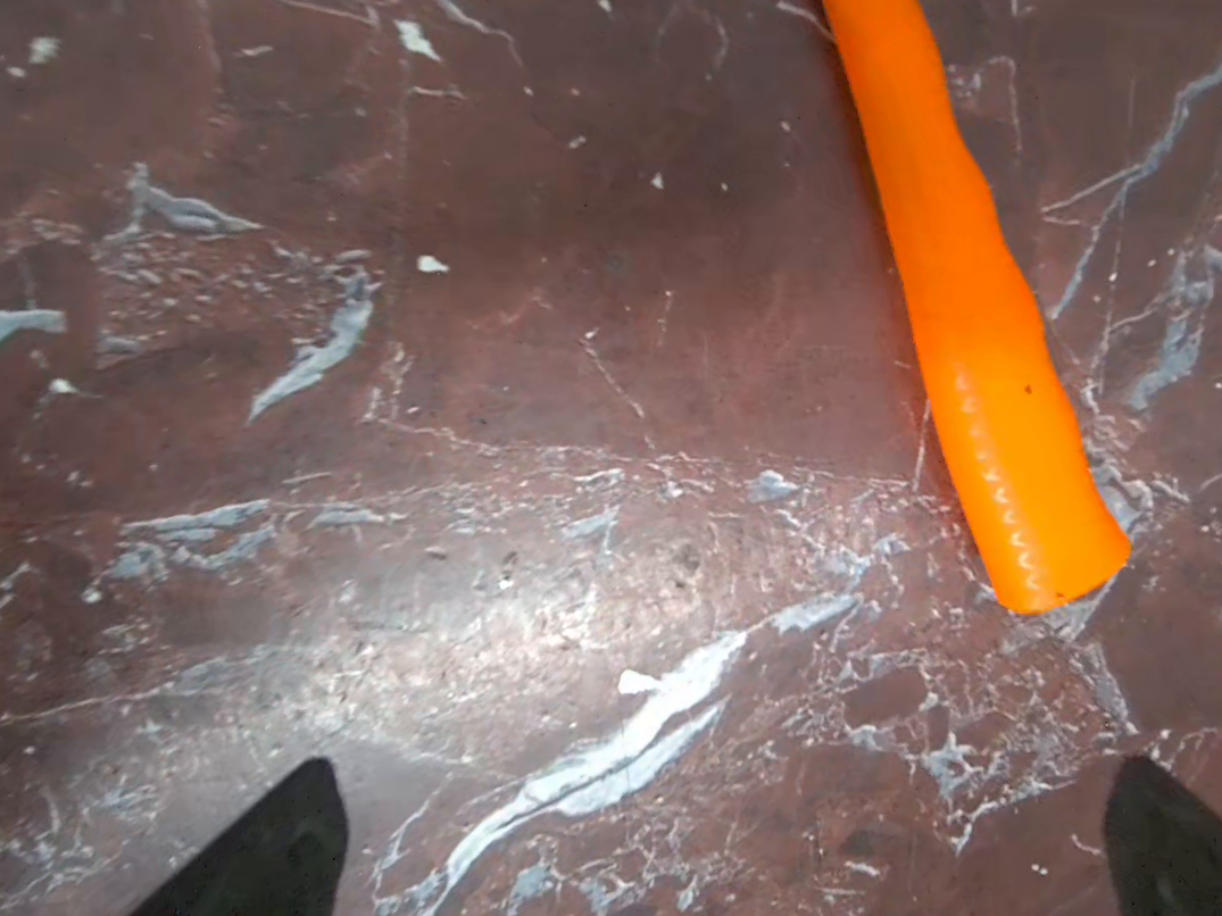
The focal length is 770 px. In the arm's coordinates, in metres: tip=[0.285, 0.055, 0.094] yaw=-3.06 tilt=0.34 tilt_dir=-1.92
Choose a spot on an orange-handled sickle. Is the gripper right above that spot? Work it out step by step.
Orange-handled sickle: pixel (1008, 431)
Spot straight below the gripper: (676, 538)
Gap right in the picture ≈ 0.066 m
Gap up in the picture ≈ 0.028 m
Picture right, in the arm's axes = (cos(yaw), sin(yaw)) = (cos(-3.06), sin(-3.06)) = (-0.997, -0.082)
Picture up, in the arm's axes = (-sin(yaw), cos(yaw)) = (0.082, -0.997)
Move = gap right · picture right + gap up · picture up = 0.066 · (-0.997, -0.082) + 0.028 · (0.082, -0.997) = (-0.064, -0.033) m
New position = tip + move = (0.285, 0.055) + (-0.064, -0.033) = (0.221, 0.022) m
Distance to move = √((-0.064)² + (-0.033)²) = 0.072 m
Lined up (within 0.02 m)? 0.072 ≥ 0.02, so no
